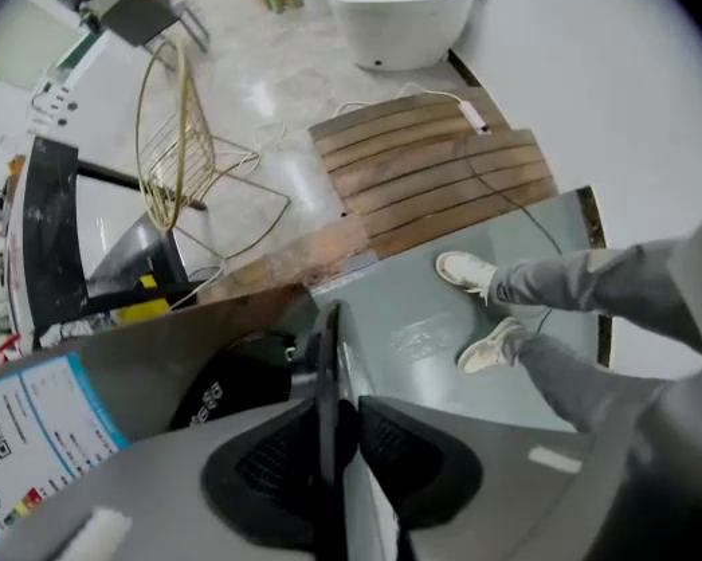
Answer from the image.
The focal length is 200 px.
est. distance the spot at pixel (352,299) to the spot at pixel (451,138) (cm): 76
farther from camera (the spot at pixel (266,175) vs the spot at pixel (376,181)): spot at pixel (266,175)
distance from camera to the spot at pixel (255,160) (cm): 88
